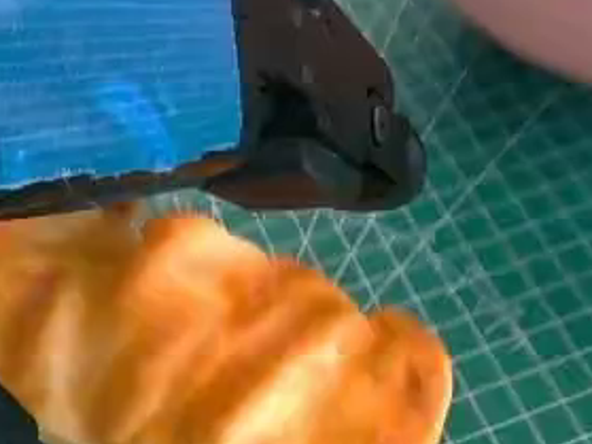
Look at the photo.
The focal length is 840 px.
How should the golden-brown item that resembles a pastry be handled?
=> It should be held gently with light, even pressure so that it is not crushed.
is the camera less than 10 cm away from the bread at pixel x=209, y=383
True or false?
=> false
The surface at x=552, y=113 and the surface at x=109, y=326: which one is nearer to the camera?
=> the surface at x=109, y=326
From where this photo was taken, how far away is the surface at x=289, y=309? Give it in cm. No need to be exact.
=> 16 cm
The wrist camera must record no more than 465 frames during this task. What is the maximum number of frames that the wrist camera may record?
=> 465 frames
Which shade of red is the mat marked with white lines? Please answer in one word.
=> Green
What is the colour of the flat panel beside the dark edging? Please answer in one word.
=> Blue
